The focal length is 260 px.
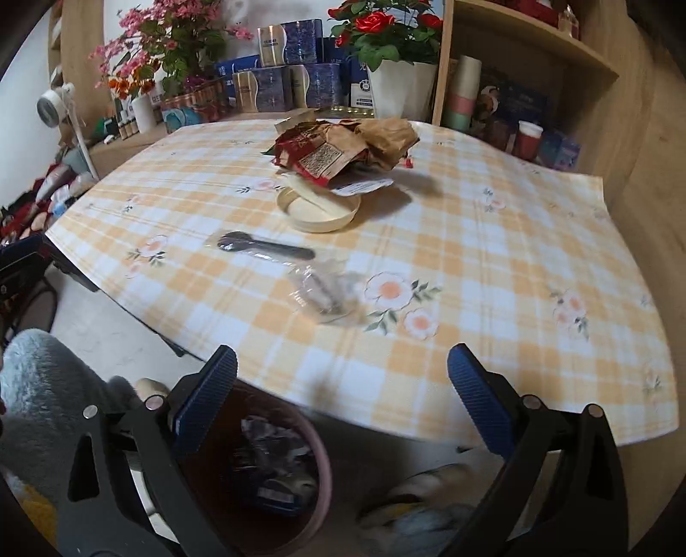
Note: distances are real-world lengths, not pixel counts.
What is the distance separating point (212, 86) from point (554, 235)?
3.354ft

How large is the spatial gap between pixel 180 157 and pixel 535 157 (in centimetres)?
81.6

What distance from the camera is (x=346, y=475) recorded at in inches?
19.14

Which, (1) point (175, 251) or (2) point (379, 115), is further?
(2) point (379, 115)

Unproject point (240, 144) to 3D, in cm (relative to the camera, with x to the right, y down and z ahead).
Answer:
(-20.4, -25.9, 45.0)

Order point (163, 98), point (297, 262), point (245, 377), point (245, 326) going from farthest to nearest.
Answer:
point (163, 98) > point (297, 262) > point (245, 326) > point (245, 377)

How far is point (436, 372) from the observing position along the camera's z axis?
0.17 meters

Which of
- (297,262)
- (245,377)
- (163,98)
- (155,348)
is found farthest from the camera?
(163,98)

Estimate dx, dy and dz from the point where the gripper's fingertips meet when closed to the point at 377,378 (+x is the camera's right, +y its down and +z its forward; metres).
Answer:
(0.021, 0.032, 0.035)

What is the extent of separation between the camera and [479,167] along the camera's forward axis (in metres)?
0.39

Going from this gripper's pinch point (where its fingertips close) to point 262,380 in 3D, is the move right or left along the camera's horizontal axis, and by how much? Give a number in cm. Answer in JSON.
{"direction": "left", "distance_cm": 5.5}

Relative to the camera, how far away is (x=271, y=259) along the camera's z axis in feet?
0.77

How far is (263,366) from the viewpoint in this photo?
169 mm

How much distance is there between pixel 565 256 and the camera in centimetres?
25.0

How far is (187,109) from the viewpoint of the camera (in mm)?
635

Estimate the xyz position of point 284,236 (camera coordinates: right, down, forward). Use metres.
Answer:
(-0.059, -0.038, 0.257)

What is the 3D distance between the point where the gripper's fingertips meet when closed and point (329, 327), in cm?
6.3

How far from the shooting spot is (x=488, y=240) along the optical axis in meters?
0.26

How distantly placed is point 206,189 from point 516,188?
487mm

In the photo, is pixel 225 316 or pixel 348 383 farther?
pixel 225 316

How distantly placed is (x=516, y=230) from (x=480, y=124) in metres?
0.53

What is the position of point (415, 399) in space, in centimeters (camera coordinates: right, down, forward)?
(4.6, 8.1, 15.4)

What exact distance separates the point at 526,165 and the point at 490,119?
0.517 feet

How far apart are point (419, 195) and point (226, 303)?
25.6 centimetres

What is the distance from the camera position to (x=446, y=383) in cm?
16.0

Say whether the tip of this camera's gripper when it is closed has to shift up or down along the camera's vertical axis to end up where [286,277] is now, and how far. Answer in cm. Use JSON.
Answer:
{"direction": "up", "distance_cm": 3.5}

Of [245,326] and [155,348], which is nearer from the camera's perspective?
[245,326]
